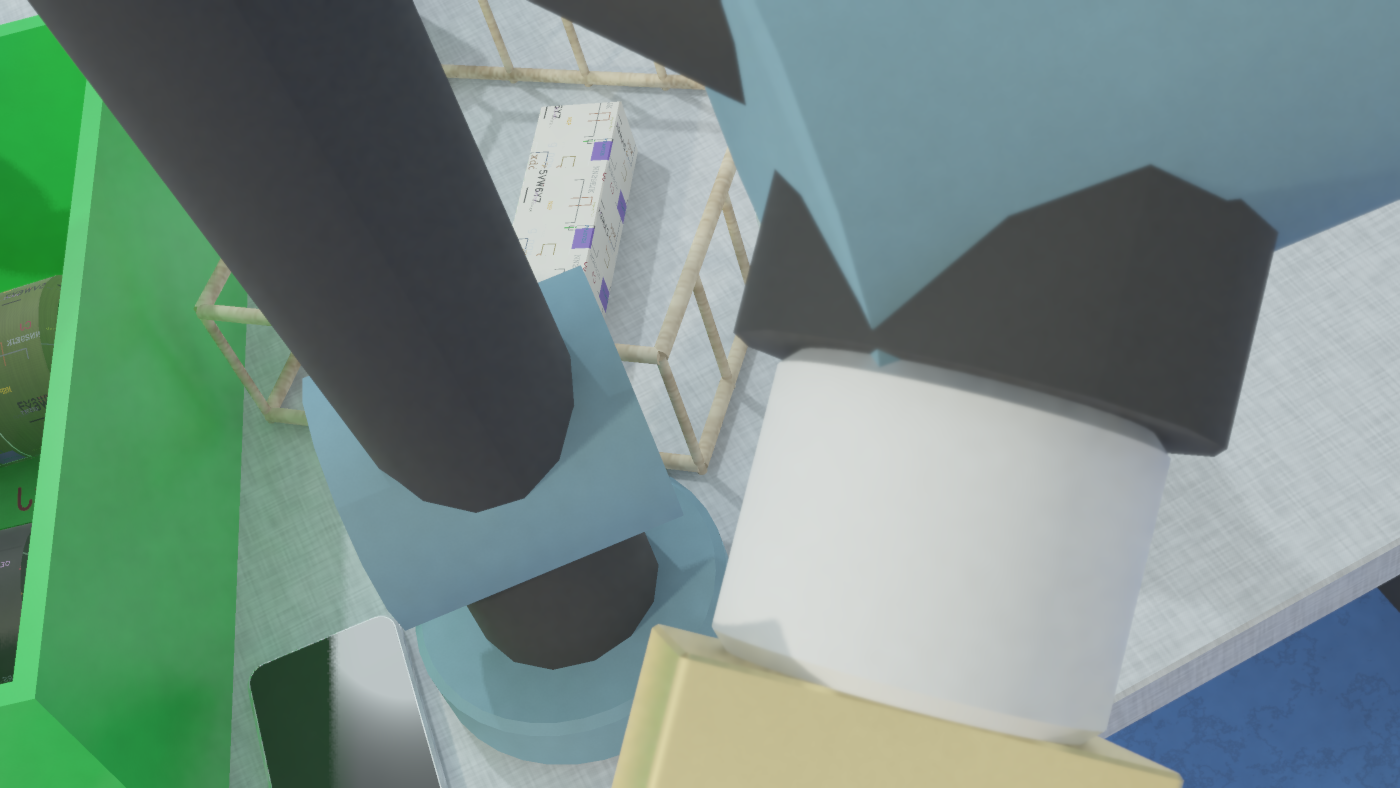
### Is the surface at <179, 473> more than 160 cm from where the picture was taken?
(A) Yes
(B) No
B

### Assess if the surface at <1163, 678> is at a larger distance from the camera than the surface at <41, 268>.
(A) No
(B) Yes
A

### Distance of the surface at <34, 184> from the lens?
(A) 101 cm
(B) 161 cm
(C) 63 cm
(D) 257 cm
A

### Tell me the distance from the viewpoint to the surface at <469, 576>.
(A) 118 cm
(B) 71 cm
B

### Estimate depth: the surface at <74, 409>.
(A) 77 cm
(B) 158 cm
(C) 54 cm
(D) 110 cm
A

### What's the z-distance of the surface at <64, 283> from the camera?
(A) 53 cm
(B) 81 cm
B

